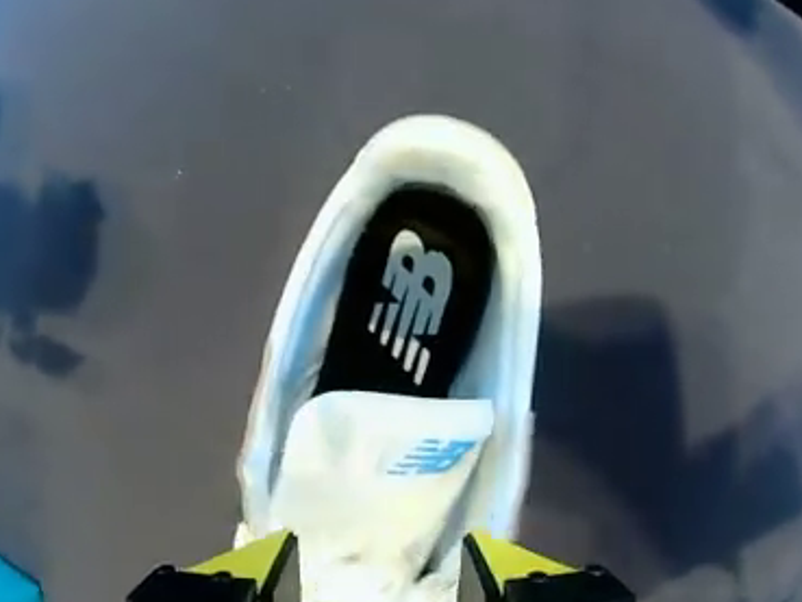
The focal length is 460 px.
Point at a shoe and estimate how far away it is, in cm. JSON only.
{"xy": [390, 422], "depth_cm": 12.5}
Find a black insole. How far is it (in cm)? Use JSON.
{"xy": [414, 303], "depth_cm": 19.1}
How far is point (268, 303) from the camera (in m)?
0.24
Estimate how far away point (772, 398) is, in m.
0.21
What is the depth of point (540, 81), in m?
0.22
